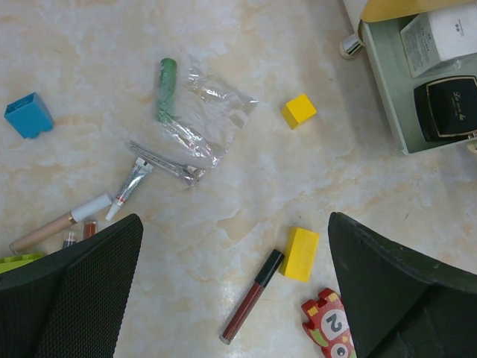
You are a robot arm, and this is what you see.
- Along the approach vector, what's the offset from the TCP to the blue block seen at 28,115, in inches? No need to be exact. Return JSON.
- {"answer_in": 7}
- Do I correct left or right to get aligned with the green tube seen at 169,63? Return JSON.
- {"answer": "left"}
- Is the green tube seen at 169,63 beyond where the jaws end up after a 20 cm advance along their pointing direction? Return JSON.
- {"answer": true}
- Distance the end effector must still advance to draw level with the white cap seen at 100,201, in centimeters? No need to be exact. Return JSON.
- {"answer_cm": 11}
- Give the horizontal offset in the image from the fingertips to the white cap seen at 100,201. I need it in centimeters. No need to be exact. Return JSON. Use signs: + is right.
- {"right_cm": -13}
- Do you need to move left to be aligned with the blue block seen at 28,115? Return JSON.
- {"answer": true}
